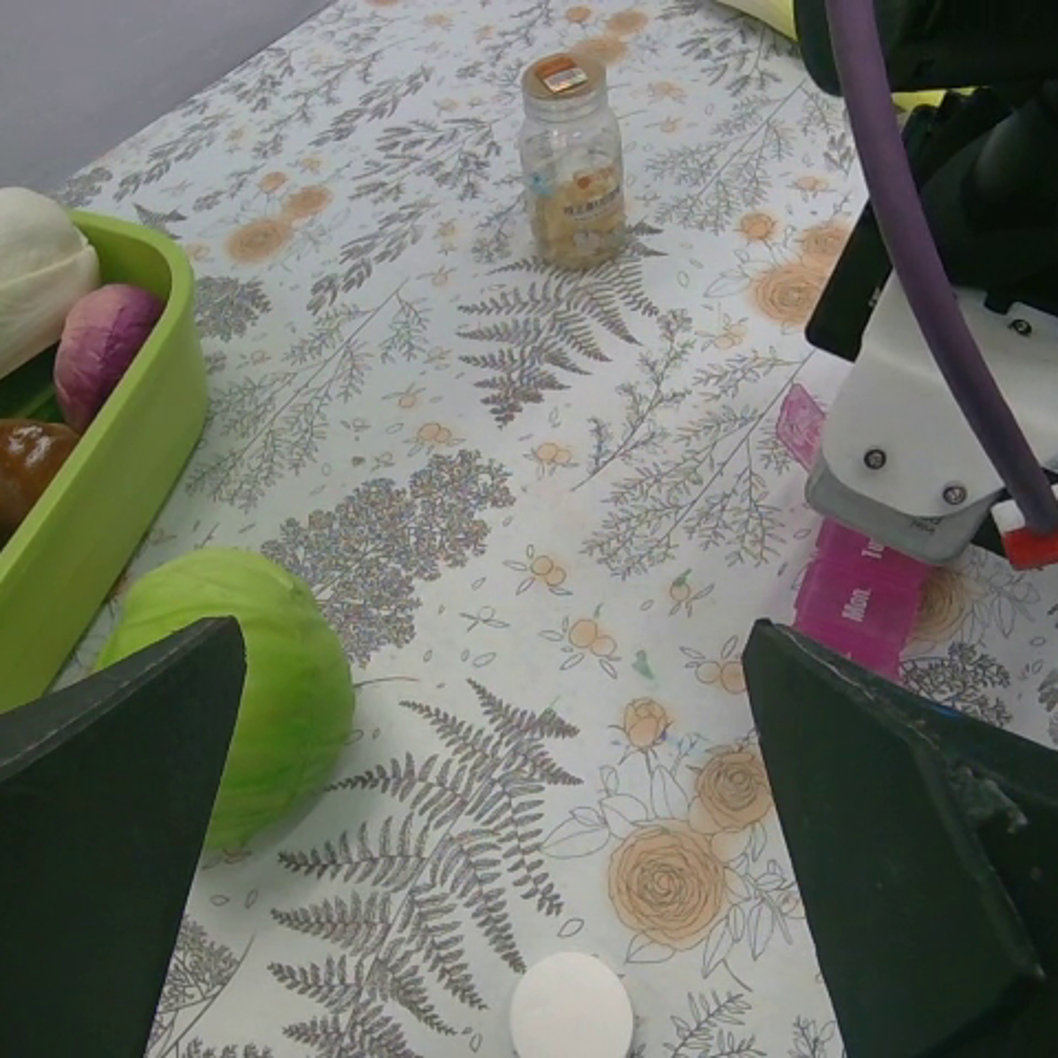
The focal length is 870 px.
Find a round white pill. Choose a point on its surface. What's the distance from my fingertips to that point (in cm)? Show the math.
Where the fingertips would meet: at (494, 641), depth ~ 14.9 cm
Round white pill: at (571, 1012), depth ~ 27.1 cm
Forward = object depth - fingertip depth = 27.1 - 14.9 = 12.2 cm
Right of the fingertips ~ 2.3 cm
Down from the fingertips ~ 13.2 cm
Distance = sqrt(forward**2 + right**2 + down**2) = sqrt(12.2**2 + 2.3**2 + 13.2**2) = 18.1 cm
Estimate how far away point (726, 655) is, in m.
0.333
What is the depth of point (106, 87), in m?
0.606
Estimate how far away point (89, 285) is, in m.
0.411
